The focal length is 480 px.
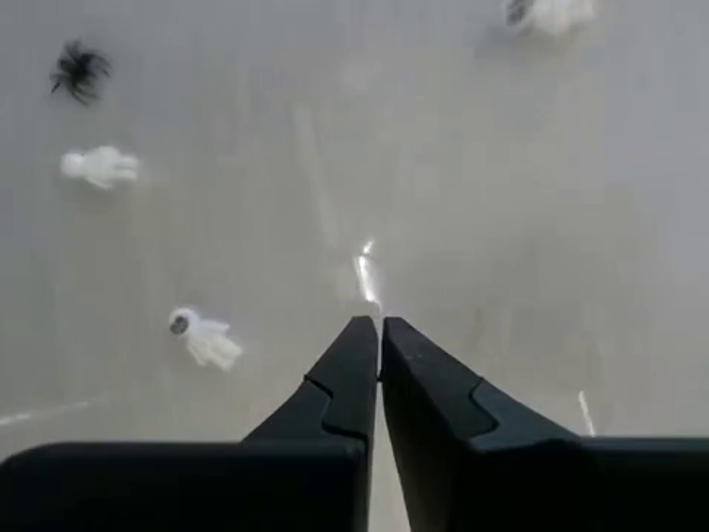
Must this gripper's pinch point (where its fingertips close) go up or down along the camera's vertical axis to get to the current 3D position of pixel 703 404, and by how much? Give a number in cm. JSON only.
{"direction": "down", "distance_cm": 3.2}

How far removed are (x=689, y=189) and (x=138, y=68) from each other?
0.237 m

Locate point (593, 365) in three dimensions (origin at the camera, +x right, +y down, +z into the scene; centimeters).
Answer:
(8.9, 3.7, 18.2)

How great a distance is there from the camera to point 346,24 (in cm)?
20.3

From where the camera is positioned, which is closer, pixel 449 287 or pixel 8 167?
pixel 449 287

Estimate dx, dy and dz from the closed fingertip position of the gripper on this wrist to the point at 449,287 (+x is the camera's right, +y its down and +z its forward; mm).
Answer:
(30, -10, 82)

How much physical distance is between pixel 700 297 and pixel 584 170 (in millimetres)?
62

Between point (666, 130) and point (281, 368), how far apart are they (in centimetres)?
17.6

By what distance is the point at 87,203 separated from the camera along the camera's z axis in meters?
0.222

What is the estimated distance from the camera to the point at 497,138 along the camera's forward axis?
0.625 feet

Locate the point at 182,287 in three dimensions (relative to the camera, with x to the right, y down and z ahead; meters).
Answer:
(-0.077, 0.010, 0.212)

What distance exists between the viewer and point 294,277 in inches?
7.99

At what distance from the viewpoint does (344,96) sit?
0.662 feet

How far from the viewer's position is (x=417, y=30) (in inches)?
7.78

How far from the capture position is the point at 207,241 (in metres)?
0.210

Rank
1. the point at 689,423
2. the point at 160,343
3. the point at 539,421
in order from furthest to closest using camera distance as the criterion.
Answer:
the point at 160,343, the point at 689,423, the point at 539,421

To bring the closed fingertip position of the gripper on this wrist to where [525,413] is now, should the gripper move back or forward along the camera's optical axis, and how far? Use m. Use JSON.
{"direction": "back", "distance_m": 0.043}

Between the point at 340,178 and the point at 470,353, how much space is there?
89 mm

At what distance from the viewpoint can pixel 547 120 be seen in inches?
7.38

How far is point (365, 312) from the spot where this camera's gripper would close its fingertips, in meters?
0.088

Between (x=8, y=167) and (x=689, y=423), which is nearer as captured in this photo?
(x=689, y=423)

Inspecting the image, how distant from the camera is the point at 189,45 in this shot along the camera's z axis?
21.6cm

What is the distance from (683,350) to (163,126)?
0.232m

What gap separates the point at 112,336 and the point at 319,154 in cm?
12.6

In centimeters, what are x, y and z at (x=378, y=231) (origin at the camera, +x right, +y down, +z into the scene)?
(1.0, -1.4, 19.7)

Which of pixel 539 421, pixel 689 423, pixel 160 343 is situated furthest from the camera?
pixel 160 343
